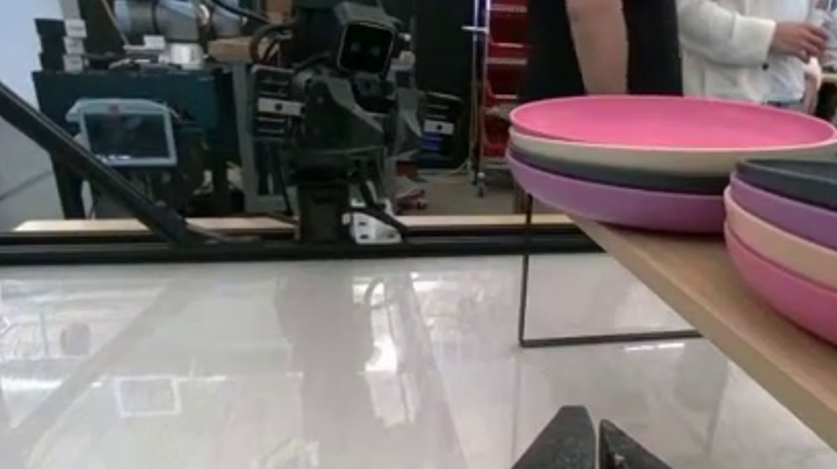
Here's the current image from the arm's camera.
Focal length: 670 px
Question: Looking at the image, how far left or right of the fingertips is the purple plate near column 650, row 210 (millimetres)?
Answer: Roughly 55 mm to the right for the purple plate near column 650, row 210.

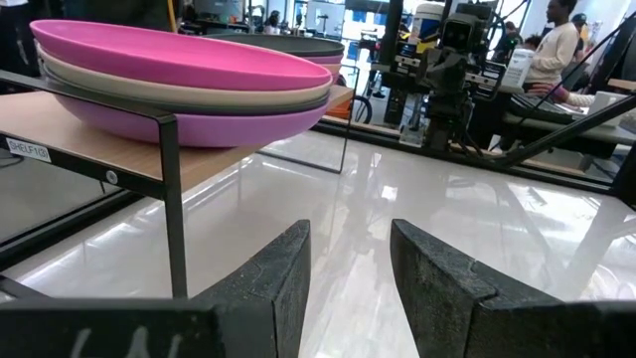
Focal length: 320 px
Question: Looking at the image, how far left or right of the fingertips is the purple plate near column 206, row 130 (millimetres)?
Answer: Roughly 74 mm to the left for the purple plate near column 206, row 130.

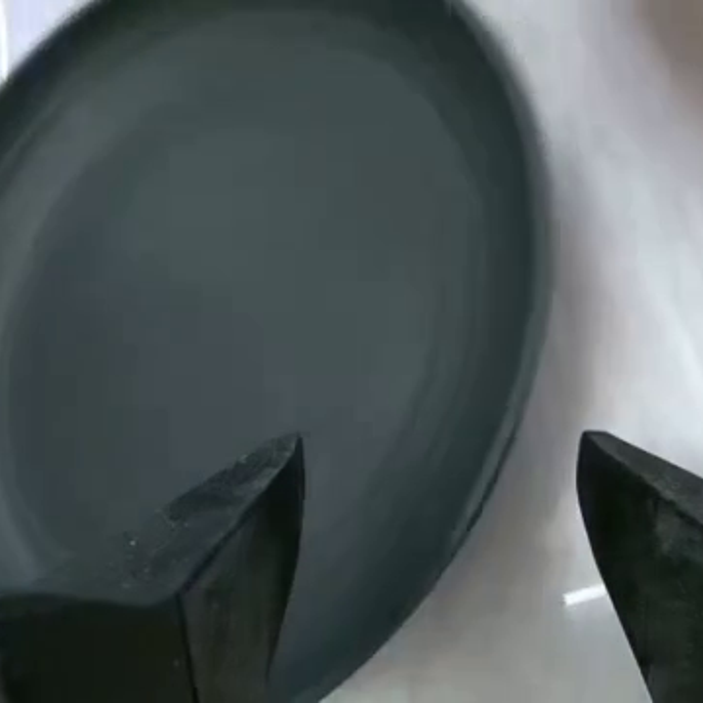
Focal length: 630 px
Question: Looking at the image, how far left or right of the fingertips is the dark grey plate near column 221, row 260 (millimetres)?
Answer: Roughly 60 mm to the left for the dark grey plate near column 221, row 260.

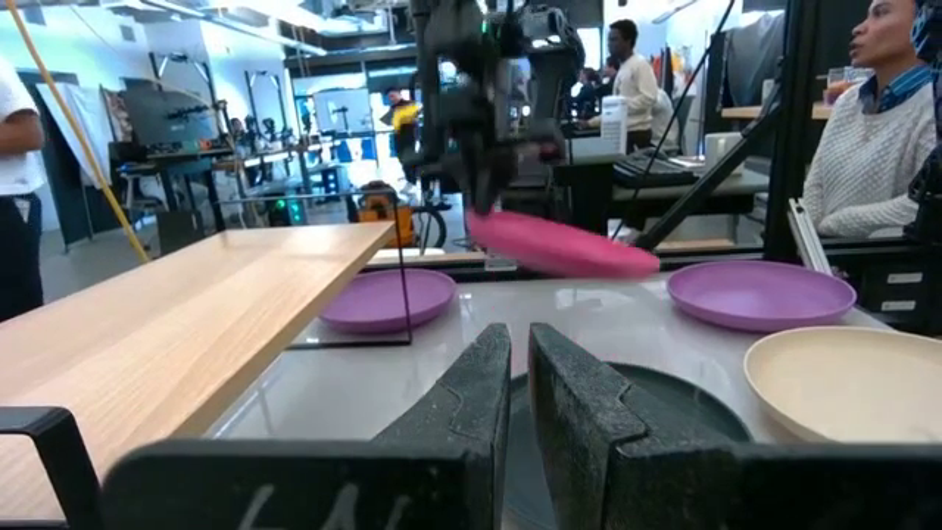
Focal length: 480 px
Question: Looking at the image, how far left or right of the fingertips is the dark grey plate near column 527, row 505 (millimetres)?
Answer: Roughly 26 mm to the right for the dark grey plate near column 527, row 505.

